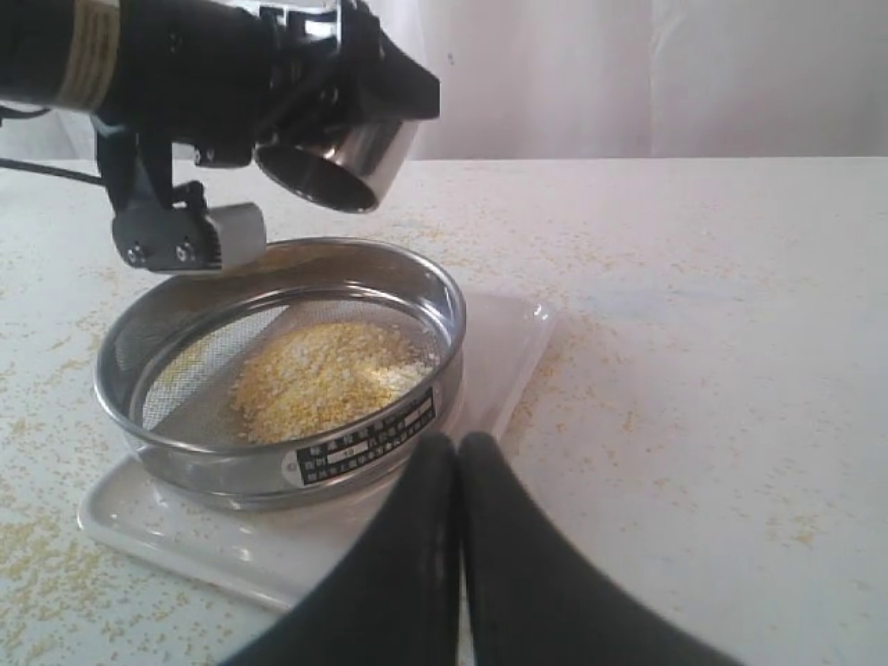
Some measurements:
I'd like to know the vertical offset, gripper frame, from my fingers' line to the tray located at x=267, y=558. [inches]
down by 5.8
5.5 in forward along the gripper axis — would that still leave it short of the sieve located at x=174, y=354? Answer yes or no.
Yes
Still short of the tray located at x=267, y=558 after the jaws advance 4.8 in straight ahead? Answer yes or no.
Yes
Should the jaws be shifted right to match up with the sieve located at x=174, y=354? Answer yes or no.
No
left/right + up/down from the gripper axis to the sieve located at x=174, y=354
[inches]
left by 6.6 / down by 4.2
